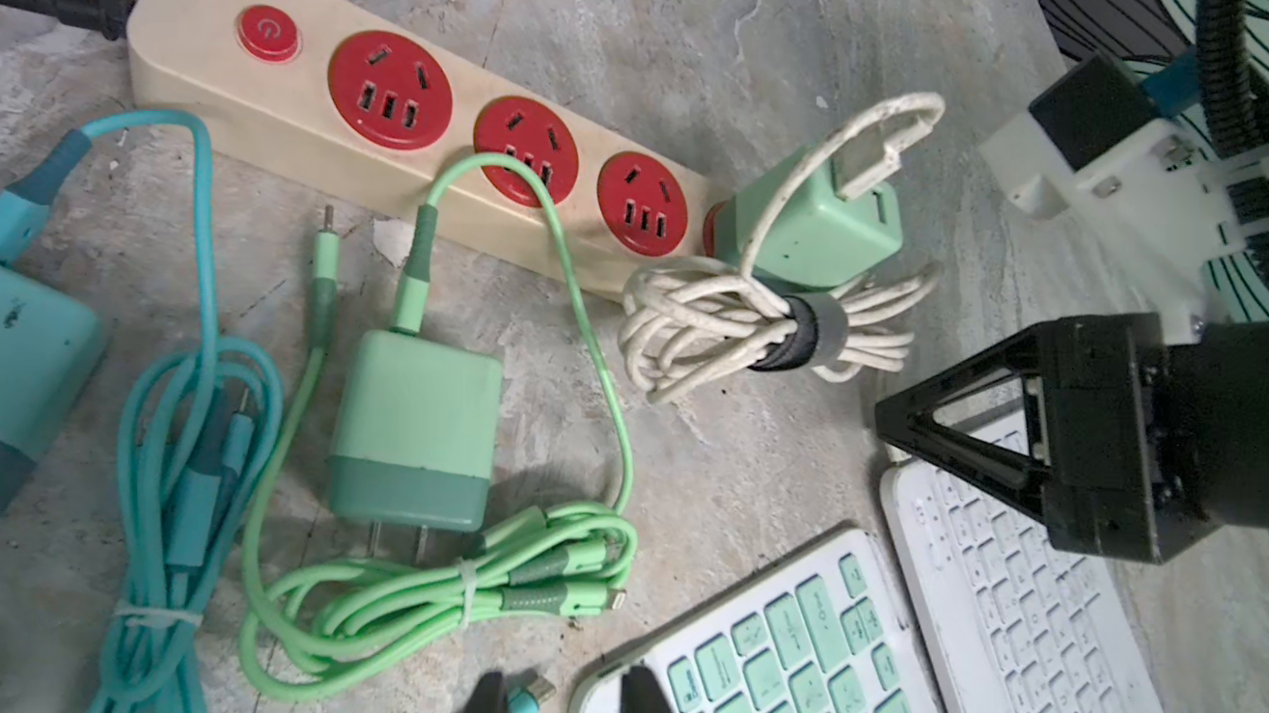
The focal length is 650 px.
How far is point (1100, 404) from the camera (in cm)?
19.2
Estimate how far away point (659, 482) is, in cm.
23.4
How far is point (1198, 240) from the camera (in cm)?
20.2
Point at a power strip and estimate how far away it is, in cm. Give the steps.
Pixel: (323, 96)
Edge pixels: (380, 211), (455, 56)
Span in pixels = √((455 - 380)² + (211 - 56)²) = 172 px
Real span ≈ 5.3 cm
Distance from the camera = focal length × real span / span in pixels = 650 × 5.3 / 172 = 20.0 cm
